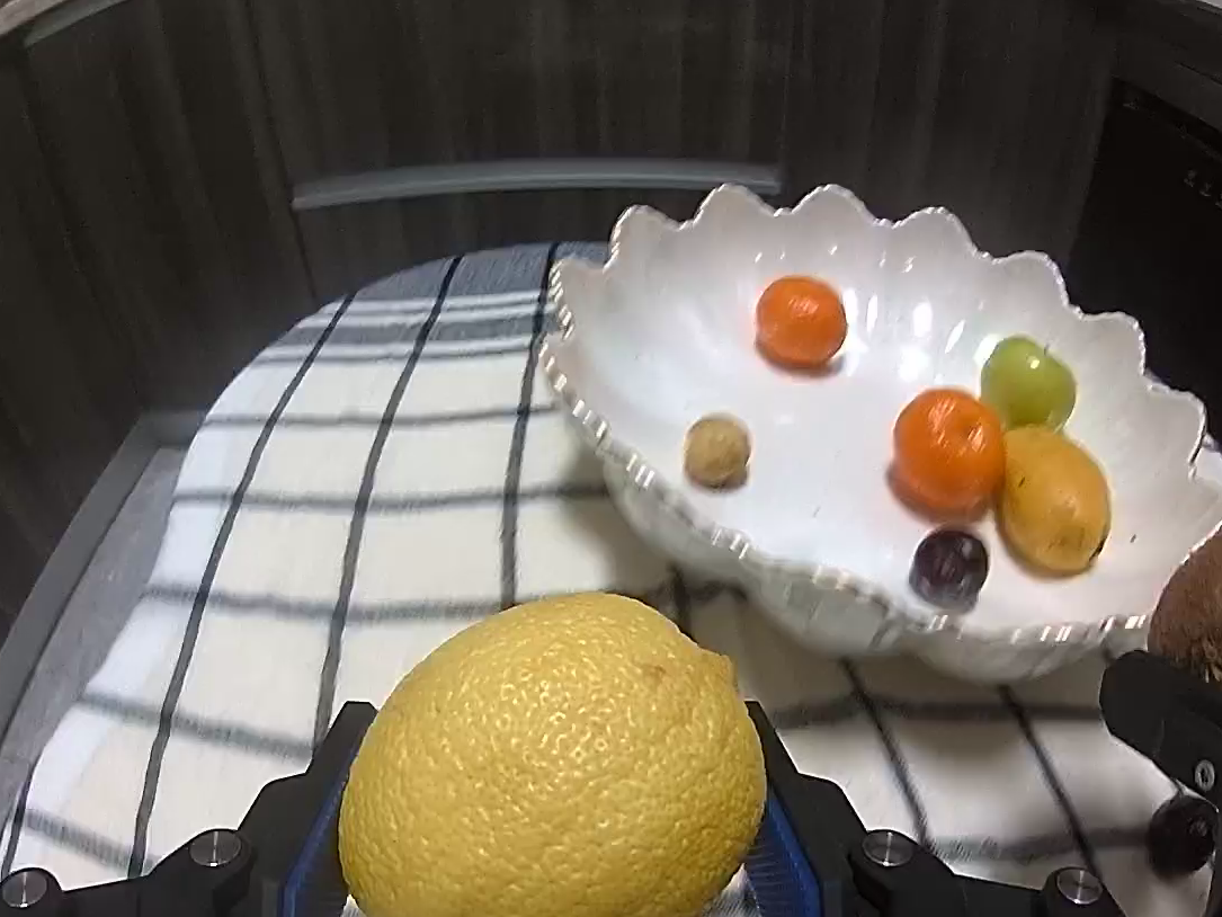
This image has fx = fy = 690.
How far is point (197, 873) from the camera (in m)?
0.066
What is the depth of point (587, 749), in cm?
7.4
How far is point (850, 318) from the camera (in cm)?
32.6
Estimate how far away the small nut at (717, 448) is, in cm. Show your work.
Actual span ≈ 2.8 cm
Opposite edges: (717, 415), (717, 488)
Span in pixels = 488 − 415 = 73 px
Depth = focal length × actual span / span in pixels = 690 × 2.8 / 73 = 26.5 cm
